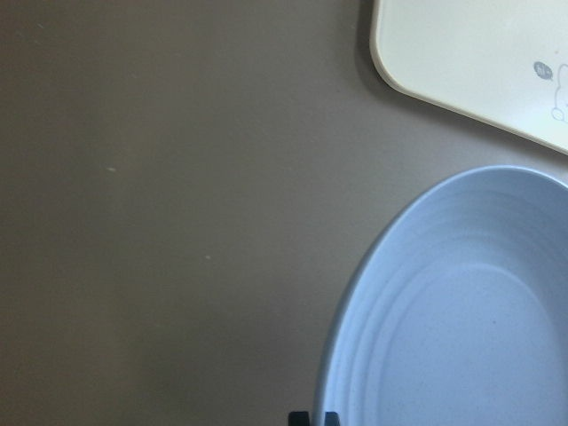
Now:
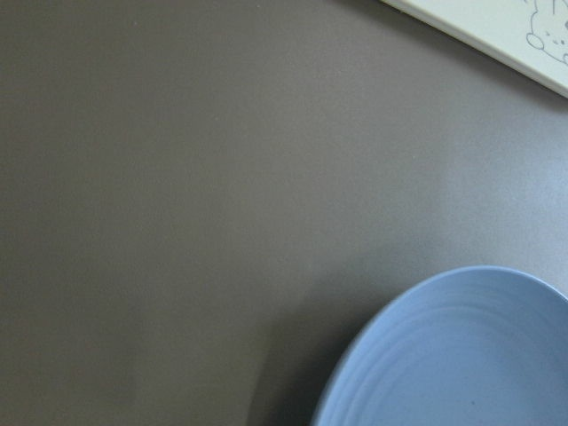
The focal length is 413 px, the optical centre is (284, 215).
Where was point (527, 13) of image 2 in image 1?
[553, 90]
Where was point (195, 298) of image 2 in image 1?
hidden
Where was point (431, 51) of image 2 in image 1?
[485, 142]
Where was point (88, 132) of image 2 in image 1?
[272, 259]
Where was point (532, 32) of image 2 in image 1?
[555, 107]
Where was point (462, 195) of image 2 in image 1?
hidden
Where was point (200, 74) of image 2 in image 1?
[335, 198]
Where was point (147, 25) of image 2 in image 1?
[298, 166]
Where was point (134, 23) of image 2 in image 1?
[290, 167]
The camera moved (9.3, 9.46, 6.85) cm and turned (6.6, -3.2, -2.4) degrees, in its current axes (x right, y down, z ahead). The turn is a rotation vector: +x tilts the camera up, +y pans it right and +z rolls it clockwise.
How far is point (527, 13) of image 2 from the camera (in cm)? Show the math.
Match in image 1: (553, 90)
Lens distortion: small
Without the rotation = (553, 90) rotated by (-6.6, 3.2, 2.4) degrees = (583, 148)
Shift in y = 148 − 13 = 135 px
Pixels from centre = 148 − 215 = -67 px
Depth = (focal length × move down − pixels from centre × move ahead) / shift = (413 × 9.46 − (-67) × 6.85) / 135 = (3906.98 − (-458.95)) / 135 = 4365.93 / 135 = 32.3 cm
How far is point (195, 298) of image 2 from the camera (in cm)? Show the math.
Match in image 1: hidden, so can't triangulate
Estimated depth ≈ 18.9 cm
